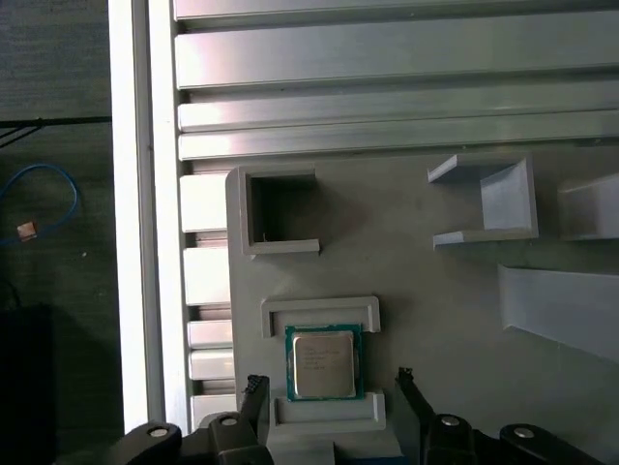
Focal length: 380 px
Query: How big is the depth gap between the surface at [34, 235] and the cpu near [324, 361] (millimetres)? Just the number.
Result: 887
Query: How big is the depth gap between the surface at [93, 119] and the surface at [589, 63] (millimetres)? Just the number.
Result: 856
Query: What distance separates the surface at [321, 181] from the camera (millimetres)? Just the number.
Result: 203
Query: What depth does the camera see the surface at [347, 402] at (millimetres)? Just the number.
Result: 188
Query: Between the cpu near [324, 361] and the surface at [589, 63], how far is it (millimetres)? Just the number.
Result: 218
